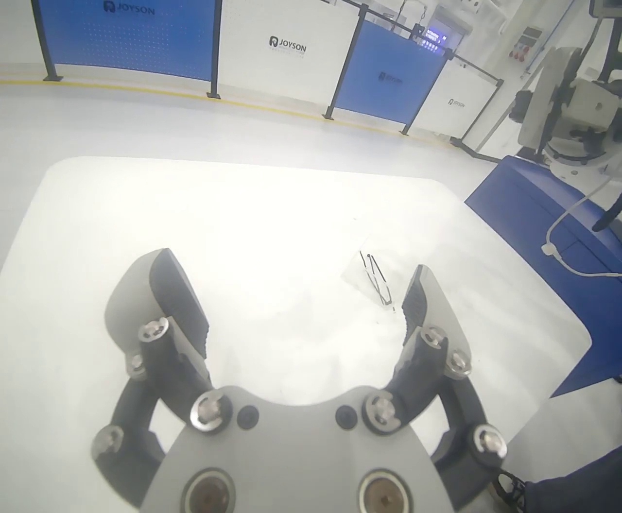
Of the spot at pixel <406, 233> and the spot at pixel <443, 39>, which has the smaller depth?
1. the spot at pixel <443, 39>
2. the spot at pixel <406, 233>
2
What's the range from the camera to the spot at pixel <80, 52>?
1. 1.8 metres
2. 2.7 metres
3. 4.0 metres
1
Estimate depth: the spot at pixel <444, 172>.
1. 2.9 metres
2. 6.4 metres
1
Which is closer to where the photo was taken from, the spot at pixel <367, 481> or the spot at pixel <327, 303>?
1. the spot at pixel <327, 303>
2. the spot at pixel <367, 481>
2
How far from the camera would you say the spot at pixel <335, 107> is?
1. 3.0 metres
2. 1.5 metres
1
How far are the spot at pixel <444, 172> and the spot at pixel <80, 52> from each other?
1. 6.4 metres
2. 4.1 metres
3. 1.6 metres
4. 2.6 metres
2
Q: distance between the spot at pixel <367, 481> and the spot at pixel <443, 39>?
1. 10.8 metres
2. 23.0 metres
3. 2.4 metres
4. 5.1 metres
4
